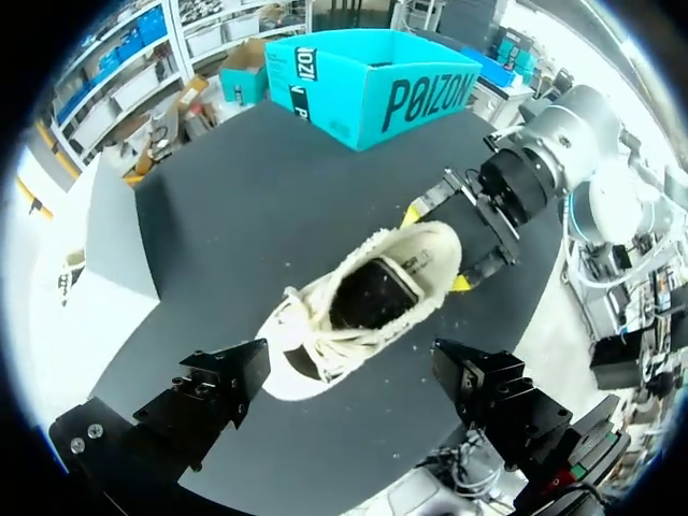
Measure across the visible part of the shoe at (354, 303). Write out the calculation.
Physical size ≈ 7.0 cm
Edge pixels: (334, 270), (383, 349)
Size in the image = √((383 - 334)² + (349 - 270)²) = 93 px
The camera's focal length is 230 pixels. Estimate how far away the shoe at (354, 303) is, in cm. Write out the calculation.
Depth = focal length · physical size / size in the image = 230 · 7.0 / 93 = 17.3 cm
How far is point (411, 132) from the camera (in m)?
0.38
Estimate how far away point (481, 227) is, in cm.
30.9
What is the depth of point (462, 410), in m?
0.07
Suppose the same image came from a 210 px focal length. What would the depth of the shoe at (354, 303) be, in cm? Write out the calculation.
Depth = focal length · physical size / size in the image = 210 · 7.0 / 93 = 15.8 cm
